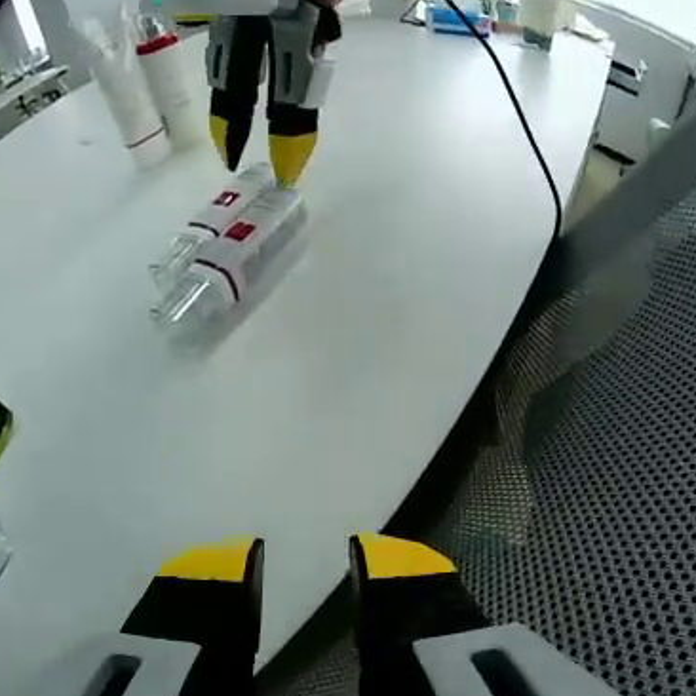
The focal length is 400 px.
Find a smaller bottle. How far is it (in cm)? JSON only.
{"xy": [231, 263], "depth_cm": 21.8}
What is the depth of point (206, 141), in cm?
37.8
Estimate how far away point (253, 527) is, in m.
0.162
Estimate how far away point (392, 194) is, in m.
0.277
